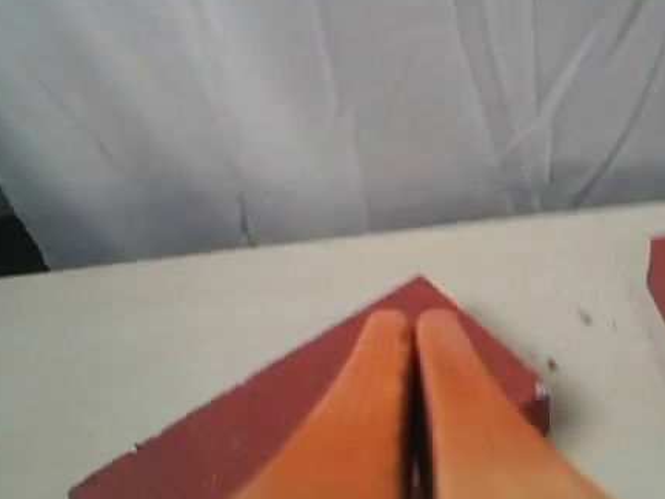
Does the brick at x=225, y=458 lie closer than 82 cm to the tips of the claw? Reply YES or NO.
YES
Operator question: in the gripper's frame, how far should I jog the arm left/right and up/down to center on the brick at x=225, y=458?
left by 9.8 cm, then down by 21.6 cm
